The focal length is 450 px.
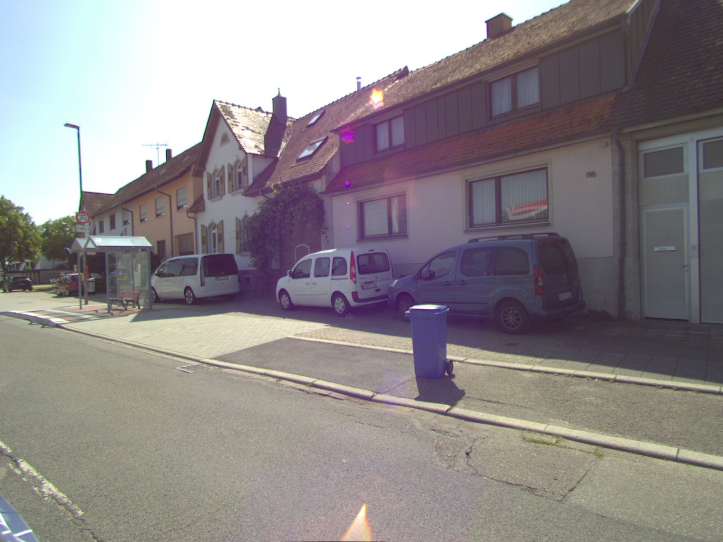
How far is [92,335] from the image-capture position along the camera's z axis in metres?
11.3

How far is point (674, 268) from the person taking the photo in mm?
9041

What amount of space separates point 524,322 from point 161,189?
27.2 m

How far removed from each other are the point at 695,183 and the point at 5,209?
256 feet

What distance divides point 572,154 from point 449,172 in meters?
3.25

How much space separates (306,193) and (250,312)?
5.30 m

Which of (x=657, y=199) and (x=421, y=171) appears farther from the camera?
(x=421, y=171)

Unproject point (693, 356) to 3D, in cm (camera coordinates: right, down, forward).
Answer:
(445, 111, 625)

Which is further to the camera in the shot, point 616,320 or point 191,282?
point 191,282

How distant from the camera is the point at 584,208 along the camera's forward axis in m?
9.87

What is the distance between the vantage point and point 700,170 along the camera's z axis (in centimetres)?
863

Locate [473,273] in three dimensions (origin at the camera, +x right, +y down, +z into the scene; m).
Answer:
(2.26, 0.05, 9.22)

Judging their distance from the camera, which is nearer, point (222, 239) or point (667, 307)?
point (667, 307)

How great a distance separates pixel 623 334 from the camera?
7.71 metres

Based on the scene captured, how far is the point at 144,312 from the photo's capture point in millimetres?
15468

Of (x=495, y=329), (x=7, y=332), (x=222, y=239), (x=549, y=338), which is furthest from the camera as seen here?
(x=222, y=239)

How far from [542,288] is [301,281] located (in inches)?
283

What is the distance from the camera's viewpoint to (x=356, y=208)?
15229 mm

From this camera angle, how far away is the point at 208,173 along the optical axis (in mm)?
23766

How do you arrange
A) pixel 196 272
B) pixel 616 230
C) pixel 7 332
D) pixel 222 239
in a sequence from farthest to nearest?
pixel 222 239 → pixel 196 272 → pixel 7 332 → pixel 616 230

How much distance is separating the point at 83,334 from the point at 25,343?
149 centimetres

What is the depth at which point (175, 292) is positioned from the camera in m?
18.5

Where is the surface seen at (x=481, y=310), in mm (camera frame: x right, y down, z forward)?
(2407, 774, 9152)
